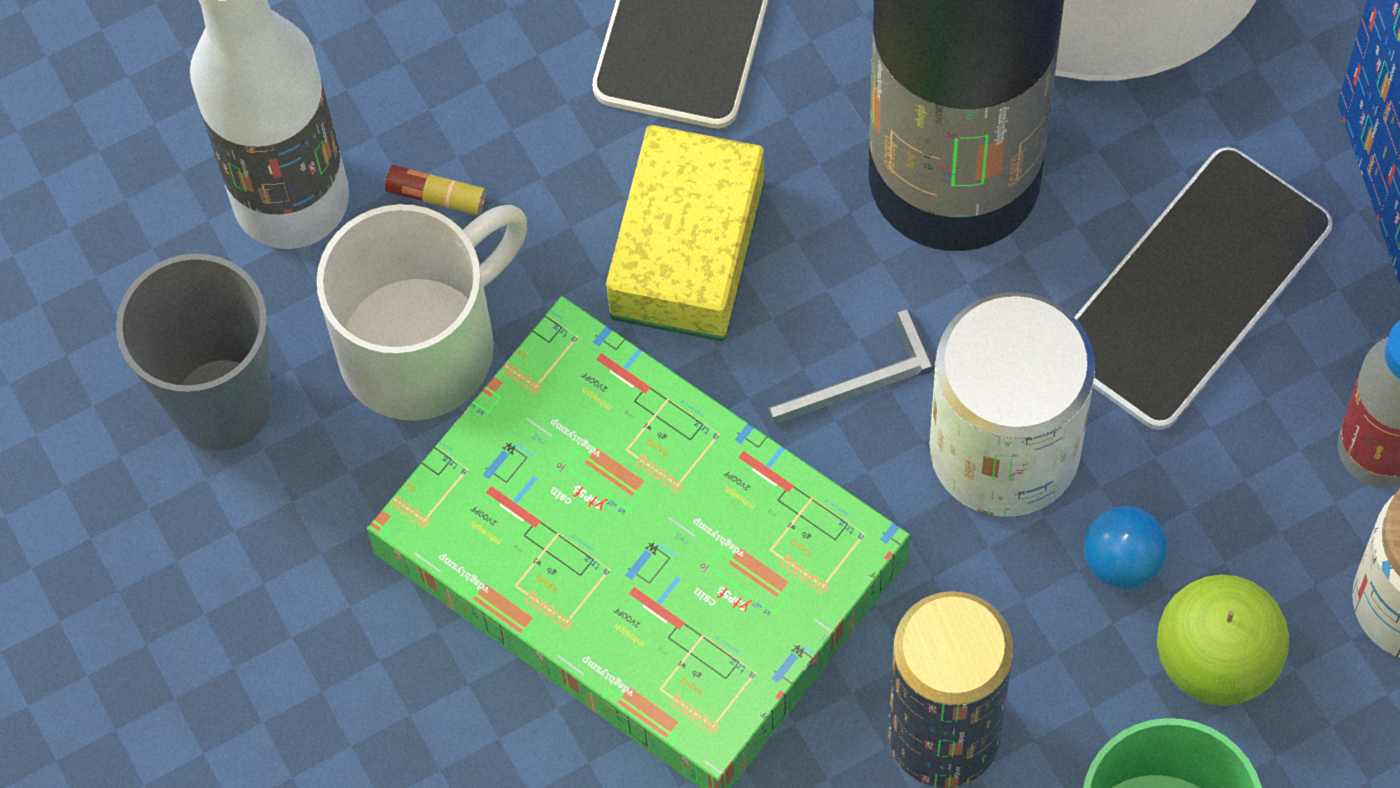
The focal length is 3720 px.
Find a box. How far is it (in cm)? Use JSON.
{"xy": [640, 546], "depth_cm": 177.9}
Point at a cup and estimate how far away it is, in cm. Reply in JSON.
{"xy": [200, 343], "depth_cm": 184.1}
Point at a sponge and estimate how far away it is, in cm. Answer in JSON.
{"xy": [686, 233], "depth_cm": 183.8}
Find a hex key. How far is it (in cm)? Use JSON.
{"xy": [867, 380], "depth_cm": 183.9}
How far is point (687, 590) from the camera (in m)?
1.770
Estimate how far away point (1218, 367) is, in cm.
183.9
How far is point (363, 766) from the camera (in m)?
1.778
